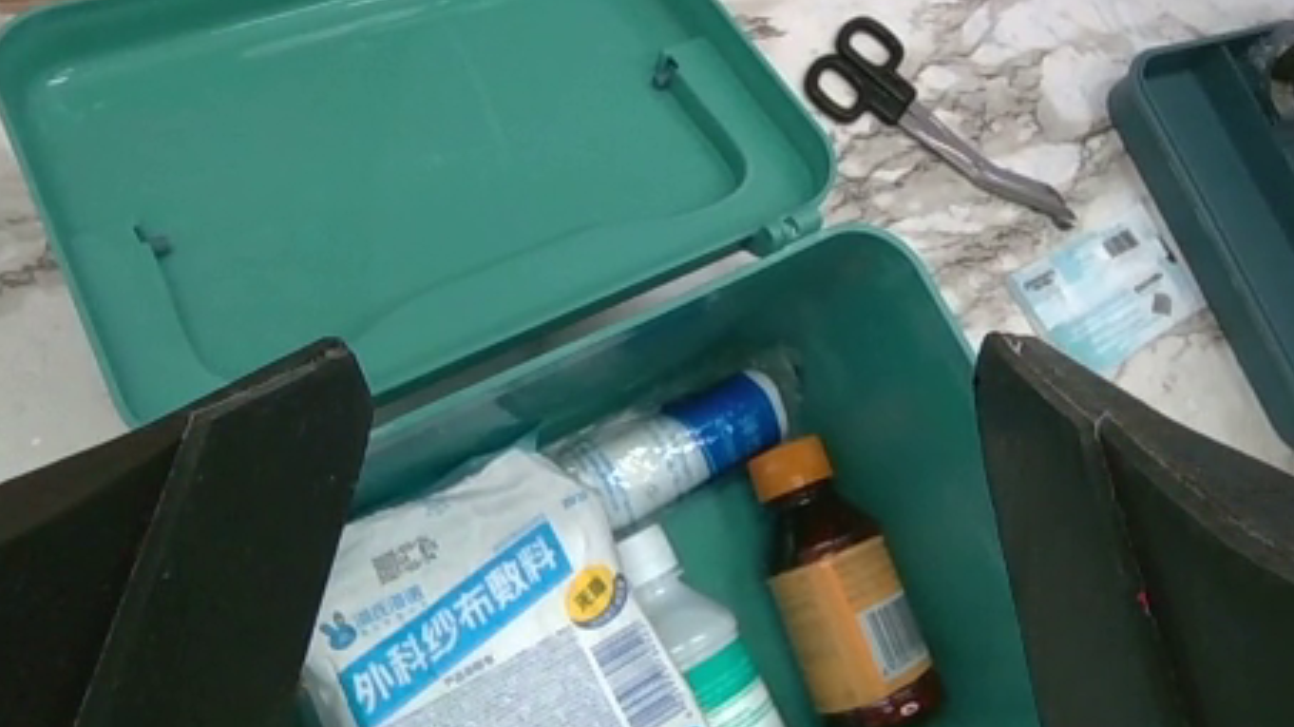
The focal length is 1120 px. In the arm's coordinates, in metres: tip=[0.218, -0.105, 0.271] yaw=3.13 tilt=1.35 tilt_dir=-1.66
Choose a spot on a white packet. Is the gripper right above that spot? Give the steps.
White packet: at (500, 697)
Where the gripper would land: (470, 575)
Offset right in the image ≈ 0.010 m
Offset up in the image ≈ -0.031 m
Image right, in the arm's axes = (cos(yaw), sin(yaw)) = (cos(3.13), sin(3.13)) = (-1.000, 0.012)
Image up, in the arm's axes = (-sin(yaw), cos(yaw)) = (-0.012, -1.000)
Move = offset right × image right + offset up × image up = 0.010 × (-1.000, 0.012) + (-0.031) × (-0.012, -1.000) = (-0.010, 0.031) m
Target = tip + move = (0.218, -0.105) + (-0.010, 0.031) = (0.208, -0.074) m
Length of the move = √((-0.010)² + 0.031²) = 0.033 m
Lined up (within 0.02 m)? 0.033 ≥ 0.02, so no
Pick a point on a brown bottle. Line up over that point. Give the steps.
Brown bottle: at (873, 682)
Where the gripper would land: (470, 575)
Offset right in the image ≈ 0.136 m
Offset up in the image ≈ -0.023 m
Image right, in the arm's axes = (cos(yaw), sin(yaw)) = (cos(3.13), sin(3.13)) = (-1.000, 0.012)
Image up, in the arm's axes = (-sin(yaw), cos(yaw)) = (-0.012, -1.000)
Move = offset right × image right + offset up × image up = 0.136 × (-1.000, 0.012) + (-0.023) × (-0.012, -1.000) = (-0.136, 0.025) m
Target = tip + move = (0.218, -0.105) + (-0.136, 0.025) = (0.082, -0.080) m
Length of the move = √((-0.136)² + 0.025²) = 0.138 m
Lined up before the move (within 0.02 m)? 0.138 ≥ 0.02, so no
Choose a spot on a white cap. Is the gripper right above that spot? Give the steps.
White cap: at (645, 548)
Where the gripper would land: (470, 575)
Offset right in the image ≈ 0.060 m
Offset up in the image ≈ 0.017 m
Image right, in the arm's axes = (cos(yaw), sin(yaw)) = (cos(3.13), sin(3.13)) = (-1.000, 0.012)
Image up, in the arm's axes = (-sin(yaw), cos(yaw)) = (-0.012, -1.000)
Move = offset right × image right + offset up × image up = 0.060 × (-1.000, 0.012) + 0.017 × (-0.012, -1.000) = (-0.060, -0.016) m
Target = tip + move = (0.218, -0.105) + (-0.060, -0.016) = (0.158, -0.121) m
Length of the move = √((-0.060)² + (-0.016)²) = 0.062 m
Lined up (within 0.02 m)? 0.062 ≥ 0.02, so no
